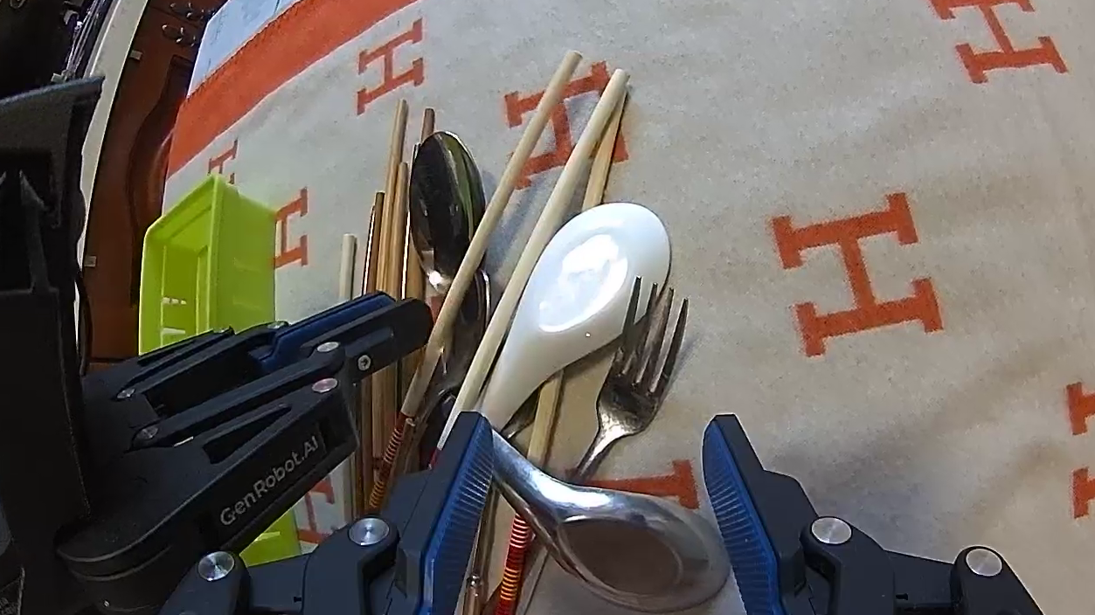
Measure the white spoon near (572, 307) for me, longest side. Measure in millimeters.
That's around 76 mm.
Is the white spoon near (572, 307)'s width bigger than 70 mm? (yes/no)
No.
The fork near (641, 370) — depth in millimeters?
I'd estimate 172 mm.
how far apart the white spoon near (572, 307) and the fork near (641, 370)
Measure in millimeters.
My estimate is 30 mm.
